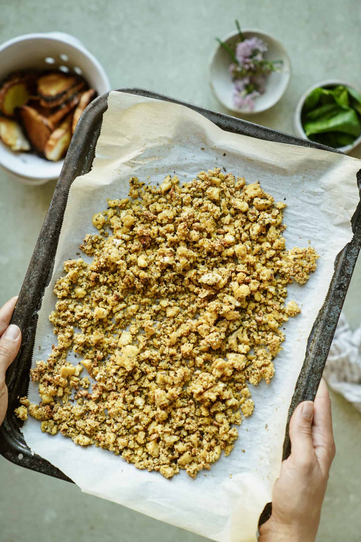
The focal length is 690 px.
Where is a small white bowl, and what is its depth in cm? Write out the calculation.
Pixel: (271, 80)
Endpoints: (210, 75), (290, 71)
Size in the image = √((290 - 210)² + (75 - 71)²) = 80 px
True size ≈ 9.8 cm
Distance from the camera = focal length × true size / size in the image = 690 × 9.8 / 80 = 84.5 cm
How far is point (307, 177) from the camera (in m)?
0.71
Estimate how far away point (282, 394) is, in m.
0.70
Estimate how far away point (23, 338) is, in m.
0.71
